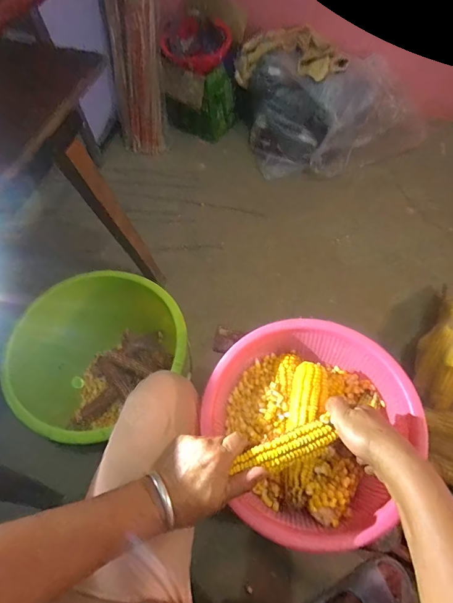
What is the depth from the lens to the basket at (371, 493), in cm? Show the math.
Edges: (309, 318), (309, 553)
Real span across the line of sight ~ 32.7 cm
Span in pixels = 553 - 318 = 235 px
Focal length ~ 360 px
Distance = focal length * real span / span in pixels = 360 * 32.7 / 235 = 50.1 cm
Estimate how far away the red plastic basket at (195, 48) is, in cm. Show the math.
Edges: (160, 43), (231, 43)
Real span across the line of sight ~ 25.3 cm
Span in pixels = 231 - 160 = 71 px
Distance = focal length * real span / span in pixels = 360 * 25.3 / 71 = 128.3 cm
